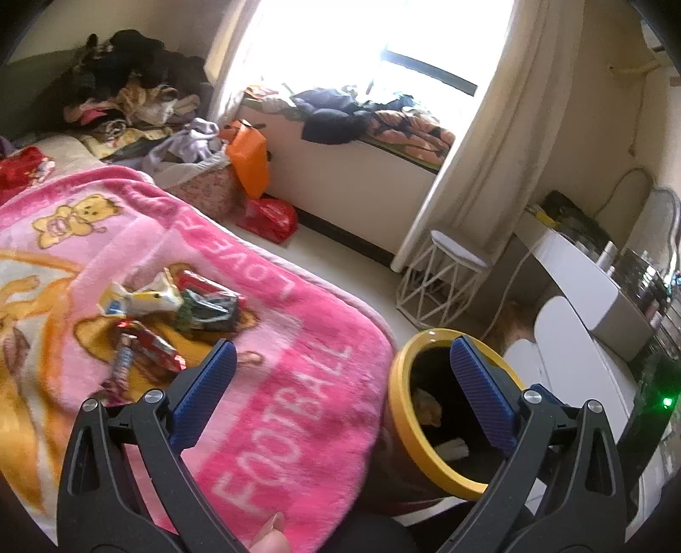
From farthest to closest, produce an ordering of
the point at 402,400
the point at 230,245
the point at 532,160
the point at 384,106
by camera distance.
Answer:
the point at 384,106 → the point at 532,160 → the point at 230,245 → the point at 402,400

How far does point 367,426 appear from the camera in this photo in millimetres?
260

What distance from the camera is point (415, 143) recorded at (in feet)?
4.14

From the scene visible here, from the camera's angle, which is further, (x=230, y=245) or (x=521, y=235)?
(x=521, y=235)

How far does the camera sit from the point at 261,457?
0.18 metres

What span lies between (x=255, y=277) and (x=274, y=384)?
170mm

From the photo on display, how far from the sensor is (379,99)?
1362 mm

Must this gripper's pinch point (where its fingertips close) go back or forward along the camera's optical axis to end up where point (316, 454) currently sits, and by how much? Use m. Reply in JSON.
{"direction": "forward", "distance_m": 0.073}

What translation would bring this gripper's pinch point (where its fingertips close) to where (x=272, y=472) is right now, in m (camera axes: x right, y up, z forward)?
(-0.059, -0.139, 0.040)

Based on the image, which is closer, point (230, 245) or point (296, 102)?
point (230, 245)

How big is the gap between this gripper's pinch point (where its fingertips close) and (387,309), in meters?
1.20

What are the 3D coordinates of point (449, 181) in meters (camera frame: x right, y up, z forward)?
(0.507, 0.422, 1.101)

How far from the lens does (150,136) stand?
110.8 cm

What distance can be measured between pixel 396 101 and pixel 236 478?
1.69 m

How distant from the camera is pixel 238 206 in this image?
147.8cm

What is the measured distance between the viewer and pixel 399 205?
1.45m

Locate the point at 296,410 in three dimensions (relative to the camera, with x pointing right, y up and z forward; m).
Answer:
(-0.044, -0.139, 0.235)

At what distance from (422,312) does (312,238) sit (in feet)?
2.65

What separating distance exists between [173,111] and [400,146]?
1399mm

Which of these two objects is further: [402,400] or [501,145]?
[501,145]

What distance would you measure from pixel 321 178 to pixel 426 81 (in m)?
1.27

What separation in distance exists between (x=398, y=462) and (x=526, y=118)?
148.2 cm

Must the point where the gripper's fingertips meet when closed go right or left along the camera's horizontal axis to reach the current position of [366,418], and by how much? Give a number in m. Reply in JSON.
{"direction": "right", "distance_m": 0.030}

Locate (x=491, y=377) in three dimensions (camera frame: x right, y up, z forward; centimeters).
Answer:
(5.4, -3.8, 7.7)

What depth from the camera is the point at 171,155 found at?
108.6cm

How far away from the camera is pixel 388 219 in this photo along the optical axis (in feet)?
4.96

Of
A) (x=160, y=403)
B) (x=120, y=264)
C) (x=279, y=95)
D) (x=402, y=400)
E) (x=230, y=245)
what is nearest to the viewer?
(x=160, y=403)
